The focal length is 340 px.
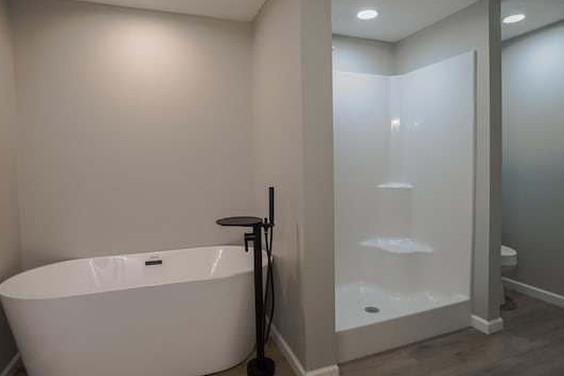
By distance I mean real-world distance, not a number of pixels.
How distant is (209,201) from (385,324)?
172cm

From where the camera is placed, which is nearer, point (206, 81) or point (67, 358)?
point (67, 358)

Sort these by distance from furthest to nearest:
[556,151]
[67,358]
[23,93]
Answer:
[556,151] → [23,93] → [67,358]

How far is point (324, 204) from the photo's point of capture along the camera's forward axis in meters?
2.05

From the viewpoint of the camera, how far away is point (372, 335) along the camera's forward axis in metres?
2.33

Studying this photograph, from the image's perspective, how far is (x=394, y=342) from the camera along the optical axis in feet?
7.91

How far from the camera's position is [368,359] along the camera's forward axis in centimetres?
229

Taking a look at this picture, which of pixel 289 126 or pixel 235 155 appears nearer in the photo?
pixel 289 126

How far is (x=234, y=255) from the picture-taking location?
9.27 ft

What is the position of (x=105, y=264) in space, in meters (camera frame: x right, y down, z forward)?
(-1.34, 0.58, 2.66)

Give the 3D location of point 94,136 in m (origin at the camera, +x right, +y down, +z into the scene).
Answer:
(-1.44, -0.40, 2.70)

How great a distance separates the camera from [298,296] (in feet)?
7.00

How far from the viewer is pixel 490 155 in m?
2.51

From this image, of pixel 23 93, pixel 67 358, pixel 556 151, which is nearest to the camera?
pixel 67 358

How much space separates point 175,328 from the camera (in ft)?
6.87

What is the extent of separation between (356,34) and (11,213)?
3189 mm

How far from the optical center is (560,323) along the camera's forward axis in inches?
106

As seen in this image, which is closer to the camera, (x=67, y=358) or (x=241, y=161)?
(x=67, y=358)

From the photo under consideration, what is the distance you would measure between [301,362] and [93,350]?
3.95ft

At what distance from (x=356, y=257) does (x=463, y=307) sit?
1.00 meters

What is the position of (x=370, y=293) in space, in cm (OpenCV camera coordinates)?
(83, 99, 314)

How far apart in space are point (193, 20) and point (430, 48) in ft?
6.95

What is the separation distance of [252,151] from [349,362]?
1.86m
